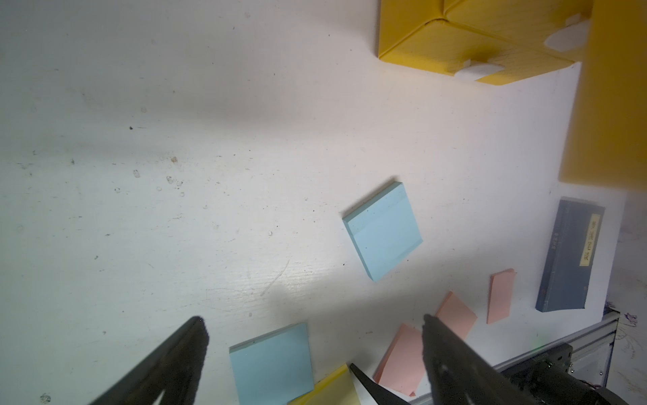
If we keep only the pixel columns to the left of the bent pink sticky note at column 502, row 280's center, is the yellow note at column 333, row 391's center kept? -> yes
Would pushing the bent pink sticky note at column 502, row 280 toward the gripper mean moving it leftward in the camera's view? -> yes
